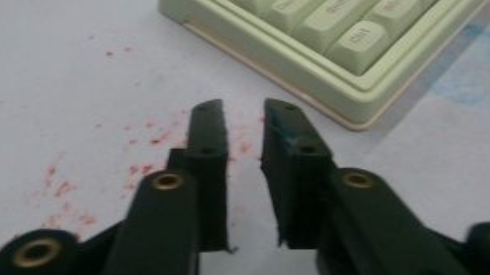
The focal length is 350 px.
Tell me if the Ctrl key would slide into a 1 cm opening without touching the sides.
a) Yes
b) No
b)
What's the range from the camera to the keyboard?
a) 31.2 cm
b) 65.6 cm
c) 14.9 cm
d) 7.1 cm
c)
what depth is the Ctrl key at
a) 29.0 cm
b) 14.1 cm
b)
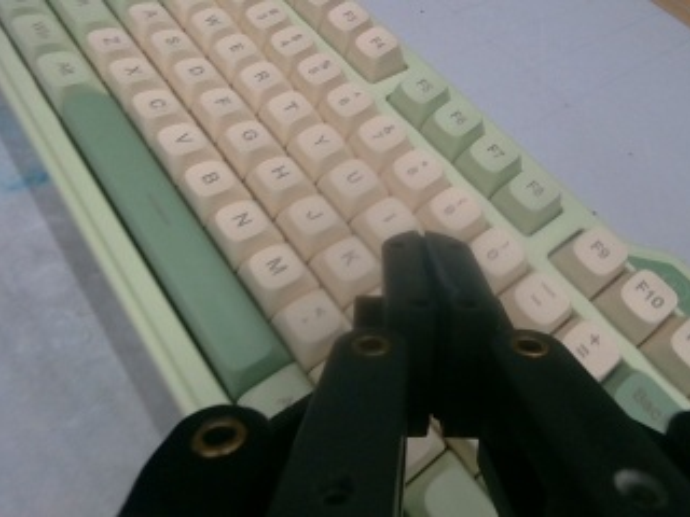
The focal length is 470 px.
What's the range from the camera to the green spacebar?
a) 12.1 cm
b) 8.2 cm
a)
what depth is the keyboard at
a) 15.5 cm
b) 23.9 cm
a)
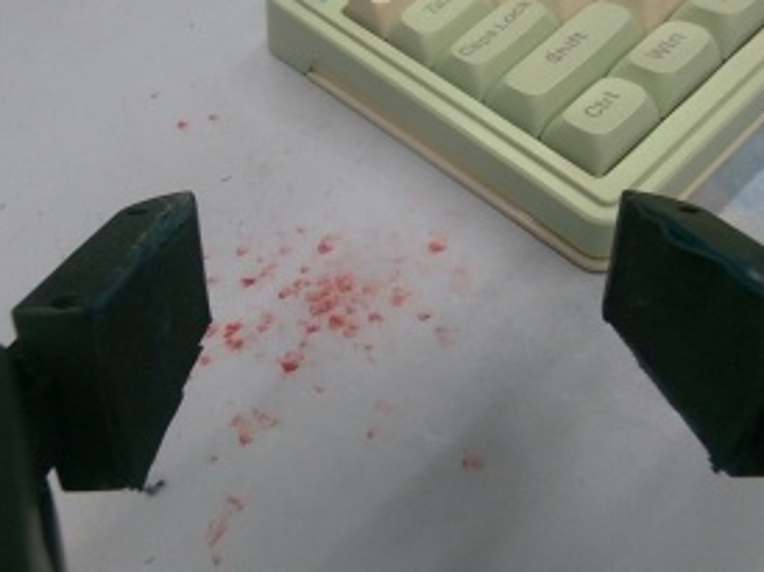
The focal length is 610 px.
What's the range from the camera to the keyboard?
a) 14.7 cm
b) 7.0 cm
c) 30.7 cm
a)
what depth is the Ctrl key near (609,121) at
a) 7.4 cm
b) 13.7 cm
b)
